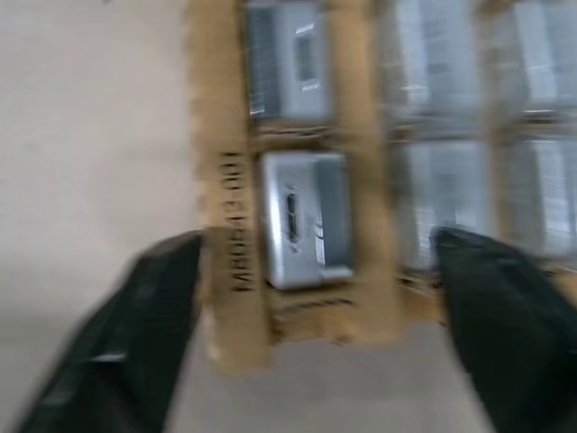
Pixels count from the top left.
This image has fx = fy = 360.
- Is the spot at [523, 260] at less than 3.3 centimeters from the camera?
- Nope
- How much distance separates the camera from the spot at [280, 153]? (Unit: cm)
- 10.0 centimeters
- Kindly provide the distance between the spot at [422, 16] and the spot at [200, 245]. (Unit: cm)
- 9.5 centimeters
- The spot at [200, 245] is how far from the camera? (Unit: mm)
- 98 millimeters
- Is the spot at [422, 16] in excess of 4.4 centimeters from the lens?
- Yep
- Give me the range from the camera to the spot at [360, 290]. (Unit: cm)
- 10.7 centimeters
